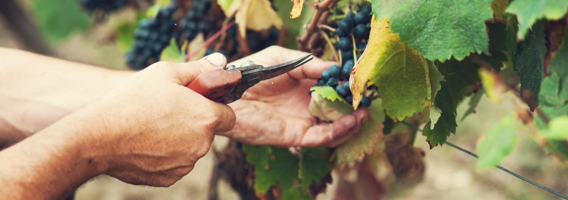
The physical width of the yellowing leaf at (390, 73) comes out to 10cm.
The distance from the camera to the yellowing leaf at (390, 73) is 54cm.
